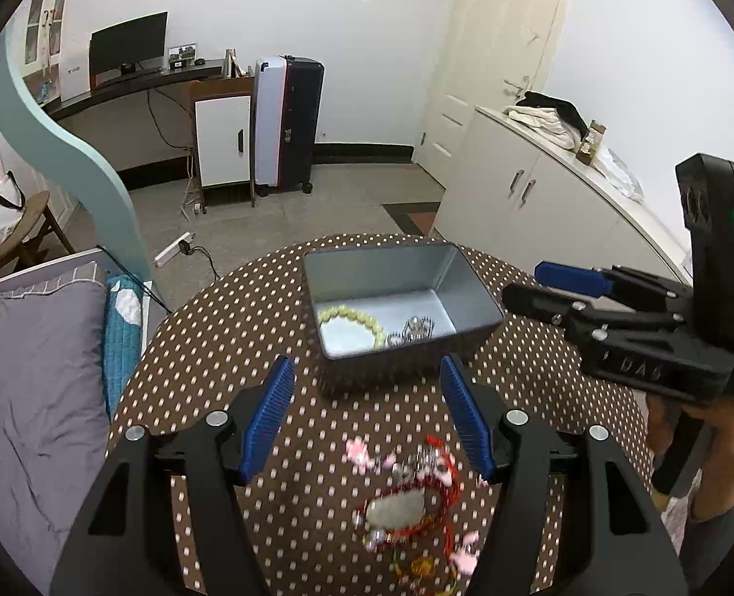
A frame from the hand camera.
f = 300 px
[request] which is deeper pixel (394, 460) or pixel (387, 295)
[reply] pixel (387, 295)
[request] Depth reading at pixel (247, 193)? No need to be exact.
[reply] approx. 1.58 m
[request] I want to know how far pixel (405, 419) is from the camera. No need to be exact.
[reply] approx. 0.22 m
